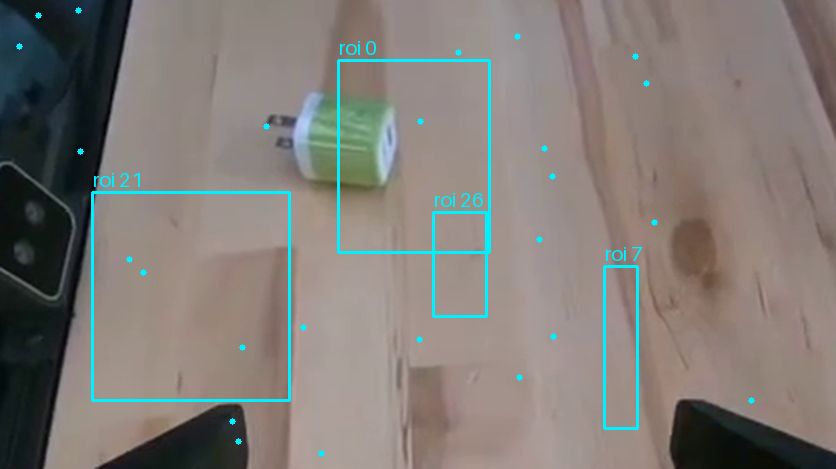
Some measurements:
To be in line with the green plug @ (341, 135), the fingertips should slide 38 millimeters left.
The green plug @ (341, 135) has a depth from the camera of 252 millimeters.
